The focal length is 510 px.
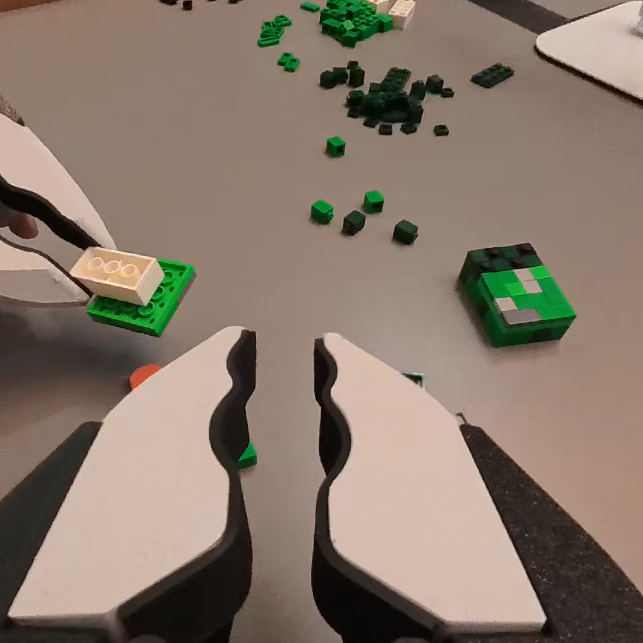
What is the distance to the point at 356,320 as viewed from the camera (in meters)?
0.25

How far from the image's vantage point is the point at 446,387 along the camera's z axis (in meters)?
0.22

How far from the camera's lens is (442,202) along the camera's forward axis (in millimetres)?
313

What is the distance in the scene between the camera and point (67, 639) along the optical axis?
5.4cm

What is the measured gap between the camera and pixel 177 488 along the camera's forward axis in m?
0.08

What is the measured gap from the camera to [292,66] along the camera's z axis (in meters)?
0.41

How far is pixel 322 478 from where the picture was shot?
19.1 centimetres

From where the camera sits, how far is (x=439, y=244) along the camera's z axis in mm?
287

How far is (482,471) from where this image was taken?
0.08 meters
